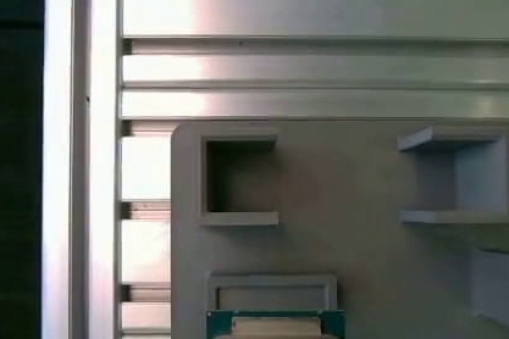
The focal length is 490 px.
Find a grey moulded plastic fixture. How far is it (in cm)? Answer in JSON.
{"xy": [464, 185], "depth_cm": 22.1}
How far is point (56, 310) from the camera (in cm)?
23.1
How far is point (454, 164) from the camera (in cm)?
22.9
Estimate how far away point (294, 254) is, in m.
0.227
